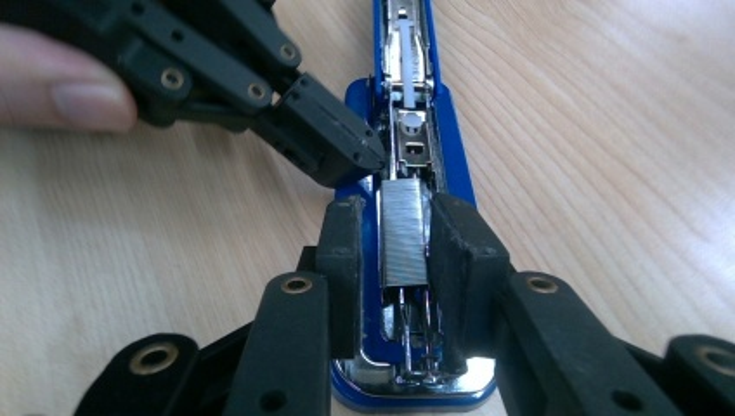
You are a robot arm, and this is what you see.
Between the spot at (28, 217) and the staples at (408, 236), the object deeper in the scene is the spot at (28, 217).
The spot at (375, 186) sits 0.12 m from the camera.
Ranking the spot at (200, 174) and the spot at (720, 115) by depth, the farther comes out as the spot at (720, 115).
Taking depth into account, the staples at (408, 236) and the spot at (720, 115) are 0.20 m apart.
